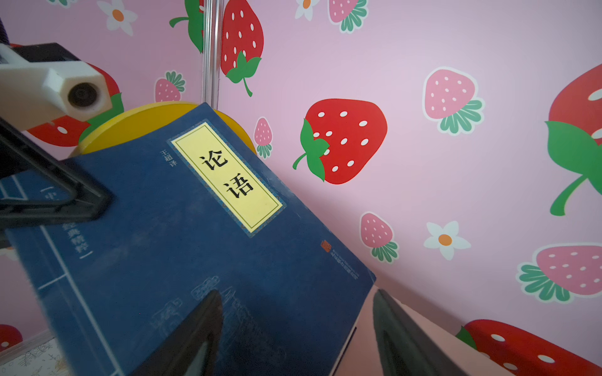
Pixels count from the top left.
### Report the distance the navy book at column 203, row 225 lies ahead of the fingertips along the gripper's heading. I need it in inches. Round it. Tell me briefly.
About 2 in, forward only.

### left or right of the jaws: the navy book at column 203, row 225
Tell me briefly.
Left for the navy book at column 203, row 225.

